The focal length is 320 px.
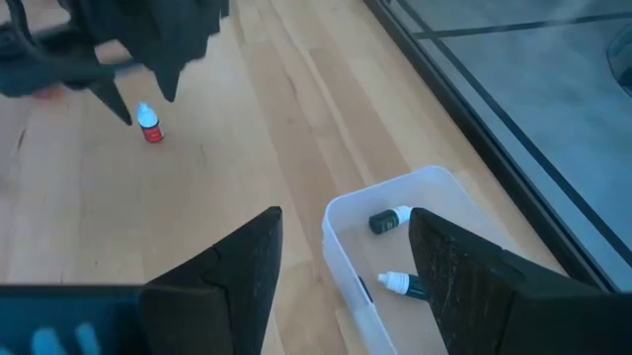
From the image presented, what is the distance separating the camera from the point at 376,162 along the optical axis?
14.29 inches

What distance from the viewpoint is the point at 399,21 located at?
51.2cm

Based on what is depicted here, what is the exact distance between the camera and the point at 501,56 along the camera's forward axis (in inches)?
87.51

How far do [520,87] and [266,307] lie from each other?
2.459 meters

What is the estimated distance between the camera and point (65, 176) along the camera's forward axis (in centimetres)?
29.7

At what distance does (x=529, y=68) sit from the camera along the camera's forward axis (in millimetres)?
2186

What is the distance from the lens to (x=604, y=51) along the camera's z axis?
97.56 inches

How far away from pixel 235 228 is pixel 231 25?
1.090 ft

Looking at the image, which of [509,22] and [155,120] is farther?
[509,22]

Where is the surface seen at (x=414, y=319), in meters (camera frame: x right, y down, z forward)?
(0.085, 0.123, 0.271)

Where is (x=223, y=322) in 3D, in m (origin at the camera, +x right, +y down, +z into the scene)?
(-0.018, 0.028, 0.060)

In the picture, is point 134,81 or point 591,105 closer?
point 134,81

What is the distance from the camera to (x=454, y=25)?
236.9 cm

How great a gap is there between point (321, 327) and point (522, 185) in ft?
0.893

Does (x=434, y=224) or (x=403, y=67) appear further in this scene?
(x=403, y=67)

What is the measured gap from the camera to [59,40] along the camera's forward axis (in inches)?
8.21

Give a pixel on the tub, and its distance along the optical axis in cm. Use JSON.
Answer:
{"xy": [391, 254], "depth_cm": 30.1}

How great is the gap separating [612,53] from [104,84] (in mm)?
3415
